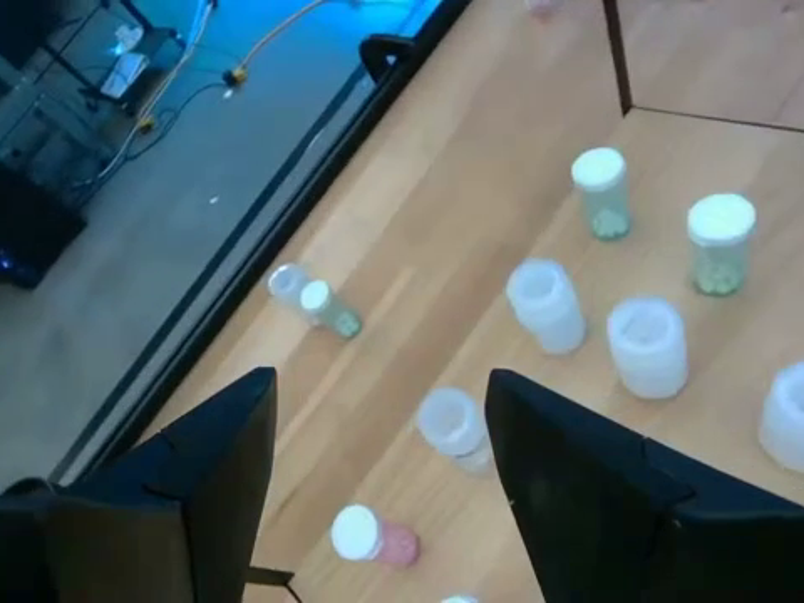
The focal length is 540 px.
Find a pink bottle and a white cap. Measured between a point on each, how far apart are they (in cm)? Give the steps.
Pink bottle: pixel (371, 538), depth ~ 27.3 cm
White cap: pixel (721, 218), depth ~ 25.8 cm
Difference across the image ~ 23.1 cm
Depth difference = 27.3 - 25.8 = 1.5 cm
Straight-line distance = sqrt(difference across the image**2 + depth difference**2) = sqrt(23.1**2 + 1.5**2) = 23.1 cm
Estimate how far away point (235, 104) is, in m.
2.59
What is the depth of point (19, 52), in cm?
299.9
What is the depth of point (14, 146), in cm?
288.4
